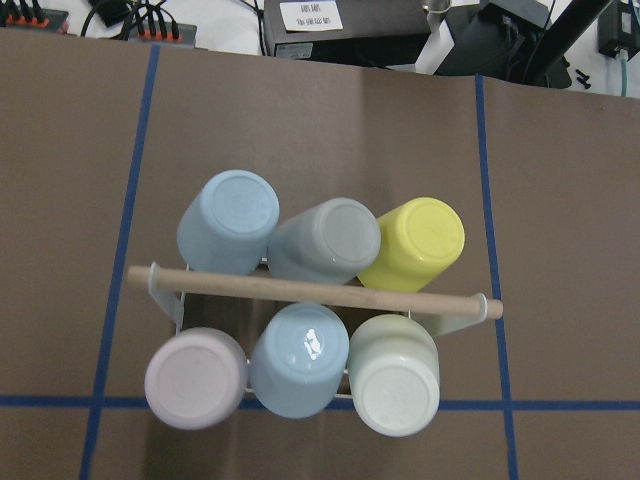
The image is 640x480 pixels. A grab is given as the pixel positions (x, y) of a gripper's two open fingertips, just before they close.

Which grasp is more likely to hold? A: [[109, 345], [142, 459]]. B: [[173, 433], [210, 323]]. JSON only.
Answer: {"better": "B", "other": "misses"}

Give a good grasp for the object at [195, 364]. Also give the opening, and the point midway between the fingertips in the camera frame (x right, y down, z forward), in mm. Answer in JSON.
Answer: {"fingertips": [[190, 444], [211, 316]], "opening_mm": 85, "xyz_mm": [-83, 96, 319]}

